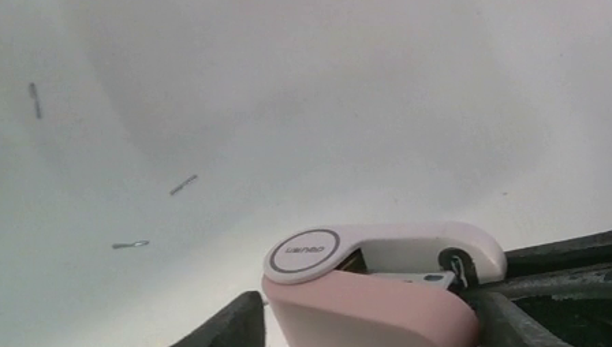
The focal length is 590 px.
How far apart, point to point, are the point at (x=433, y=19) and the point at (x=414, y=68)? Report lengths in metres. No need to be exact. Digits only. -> 0.03
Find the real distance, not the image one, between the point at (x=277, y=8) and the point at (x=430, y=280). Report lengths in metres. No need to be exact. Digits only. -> 0.16
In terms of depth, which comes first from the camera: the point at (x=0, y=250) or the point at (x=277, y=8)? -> point at (x=0, y=250)
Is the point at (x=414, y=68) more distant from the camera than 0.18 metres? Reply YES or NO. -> YES
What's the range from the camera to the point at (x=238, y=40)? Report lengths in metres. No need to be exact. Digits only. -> 0.26
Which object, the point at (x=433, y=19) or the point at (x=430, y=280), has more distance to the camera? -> point at (x=433, y=19)
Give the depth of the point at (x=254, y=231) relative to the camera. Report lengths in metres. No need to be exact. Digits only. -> 0.24
